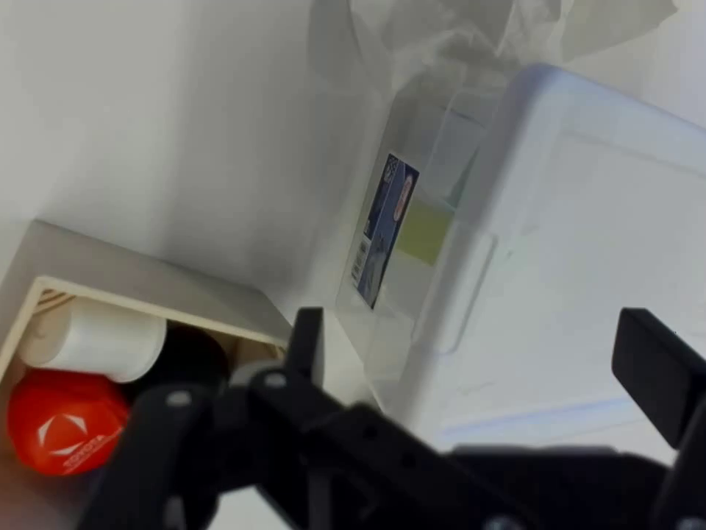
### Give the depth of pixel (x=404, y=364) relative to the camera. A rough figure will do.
30 centimeters

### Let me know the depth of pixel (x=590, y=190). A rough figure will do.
25 centimeters

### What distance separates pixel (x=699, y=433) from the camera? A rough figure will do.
9 centimeters

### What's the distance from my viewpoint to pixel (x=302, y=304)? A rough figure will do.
35 centimeters

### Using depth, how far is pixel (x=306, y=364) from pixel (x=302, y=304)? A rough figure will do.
23 centimeters

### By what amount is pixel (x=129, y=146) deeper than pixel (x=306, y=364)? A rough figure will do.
14 centimeters

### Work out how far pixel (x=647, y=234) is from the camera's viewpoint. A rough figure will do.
29 centimeters

